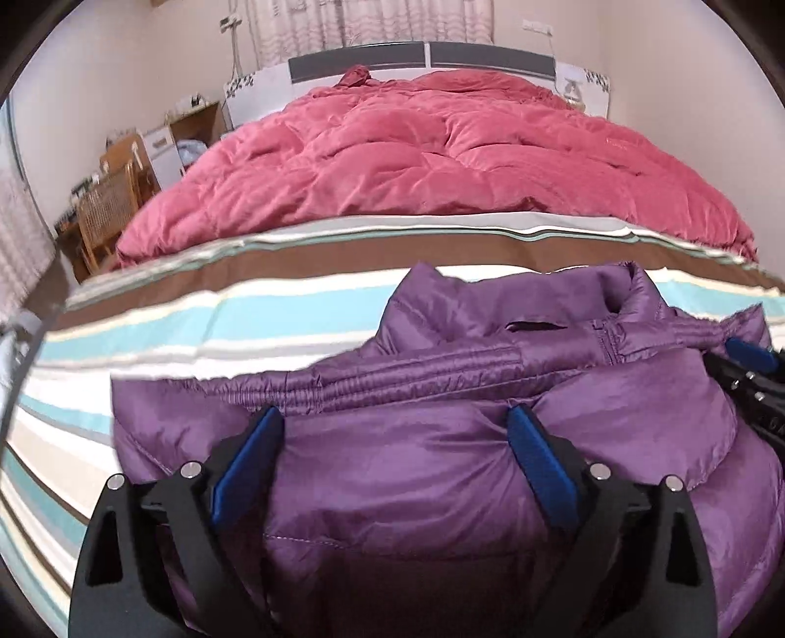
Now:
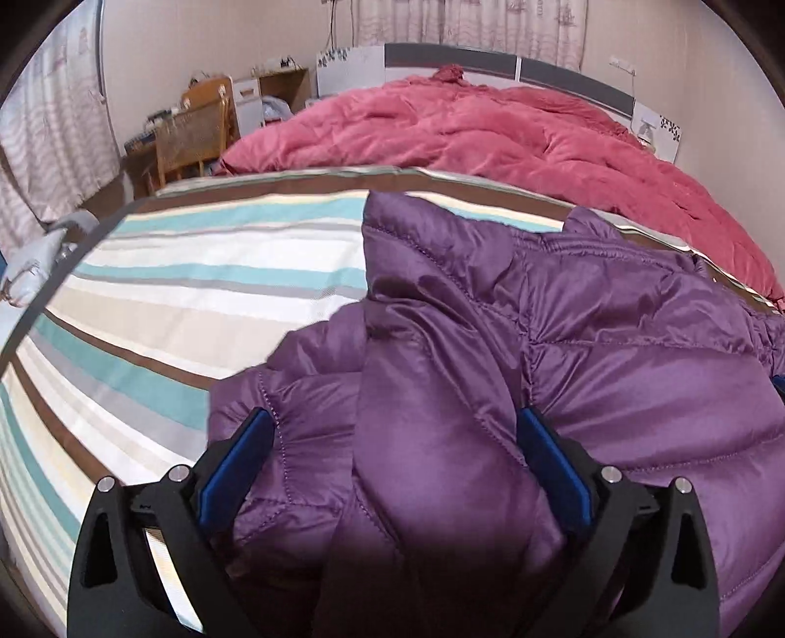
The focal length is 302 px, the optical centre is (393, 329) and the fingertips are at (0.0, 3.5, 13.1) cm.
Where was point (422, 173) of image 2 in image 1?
[261, 244]
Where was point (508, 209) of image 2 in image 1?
[345, 274]
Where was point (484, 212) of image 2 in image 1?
[311, 292]
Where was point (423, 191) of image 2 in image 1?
[249, 280]
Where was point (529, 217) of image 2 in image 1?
[371, 279]
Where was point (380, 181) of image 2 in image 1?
[217, 271]
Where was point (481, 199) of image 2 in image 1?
[315, 267]
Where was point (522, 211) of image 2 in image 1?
[366, 270]
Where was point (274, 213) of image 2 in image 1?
[131, 337]
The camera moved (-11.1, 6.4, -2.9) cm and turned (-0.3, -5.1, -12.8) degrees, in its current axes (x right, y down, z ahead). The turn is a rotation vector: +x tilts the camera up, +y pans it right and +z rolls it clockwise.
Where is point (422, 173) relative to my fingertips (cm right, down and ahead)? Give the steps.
Match in image 1: (261, 244)
Lens distortion: too large to triangulate
Depth ~ 29.7 cm
Right of the camera ~ 3.2 cm
Down from the camera ~ -16.9 cm
Offset = (right, down, depth) - fingertips = (3.2, -16.9, 29.7) - (0.0, 3.5, 13.1) = (3.2, -20.4, 16.6) cm
Between the fingers? no
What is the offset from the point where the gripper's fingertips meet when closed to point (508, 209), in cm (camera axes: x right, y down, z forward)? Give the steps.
Match in image 1: (345, 274)
Lens distortion: too large to triangulate
Depth ~ 25.2 cm
Right of the camera ~ 10.7 cm
Down from the camera ~ -11.2 cm
Offset = (right, down, depth) - fingertips = (10.7, -11.2, 25.2) - (0.0, 3.5, 13.1) = (10.7, -14.7, 12.1) cm
Between the fingers? no
